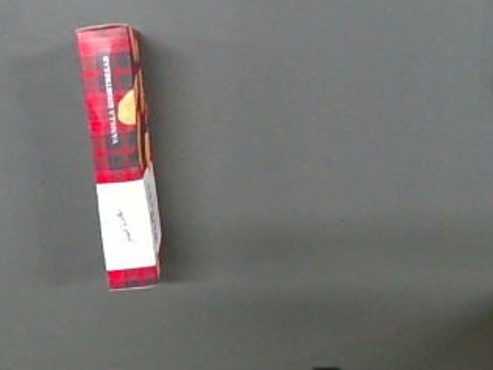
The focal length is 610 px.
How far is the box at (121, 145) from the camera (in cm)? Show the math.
True size: about 21.4 cm
Edges: (106, 26), (139, 287)
Apparent size = sqrt((139 - 106)^2 + (287 - 26)^2) = 263 px
Depth = focal length * true size / apparent size = 610 * 21.4 / 263 = 49.6 cm
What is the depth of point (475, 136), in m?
0.580
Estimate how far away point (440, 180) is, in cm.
58.8
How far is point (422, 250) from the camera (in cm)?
60.1
